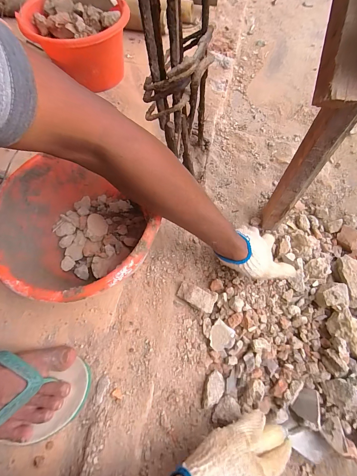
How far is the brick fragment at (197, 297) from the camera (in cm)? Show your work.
Opposite edges: (177, 290), (214, 305)
Physical size ≈ 7.2 cm
Apparent size = sqrt((214 - 177)^2 + (305 - 290)^2) = 40 px
Focal length ≈ 250 px
Depth = focal length * physical size / apparent size = 250 * 7.2 / 40 = 45.0 cm
